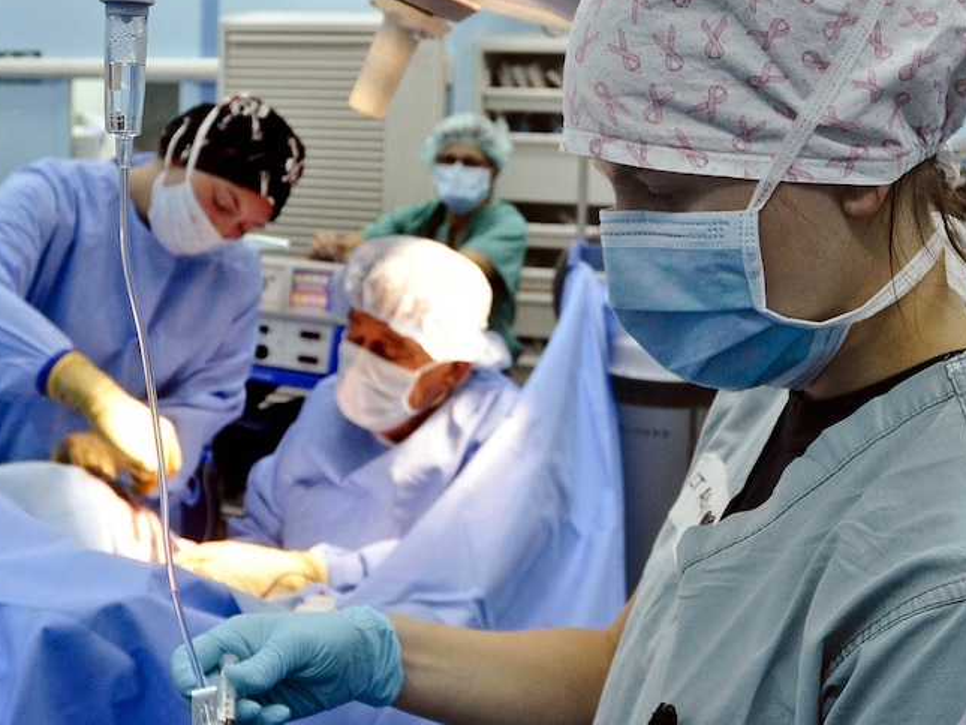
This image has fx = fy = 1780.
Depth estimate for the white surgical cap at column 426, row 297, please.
Estimated at 1.86 metres.
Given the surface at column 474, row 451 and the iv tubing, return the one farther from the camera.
I think the surface at column 474, row 451.
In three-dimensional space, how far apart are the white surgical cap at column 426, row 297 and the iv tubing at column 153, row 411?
~0.80 metres
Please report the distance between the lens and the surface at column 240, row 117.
Close to 1.88 metres.
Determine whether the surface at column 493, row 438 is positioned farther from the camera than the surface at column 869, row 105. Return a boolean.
true
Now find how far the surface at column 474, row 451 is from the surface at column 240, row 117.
I get 0.43 metres.
